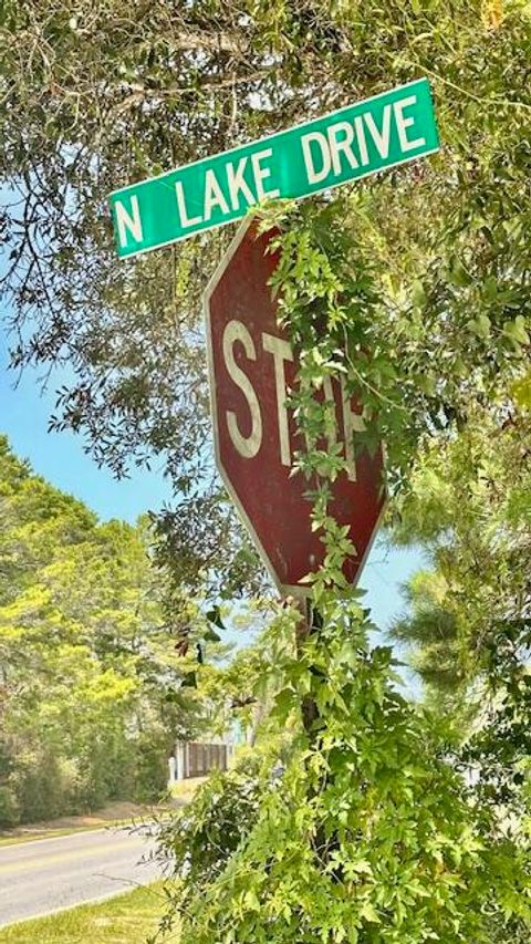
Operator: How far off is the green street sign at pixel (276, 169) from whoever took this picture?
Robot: 3.13 m.
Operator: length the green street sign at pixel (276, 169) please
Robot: 0.68 m.
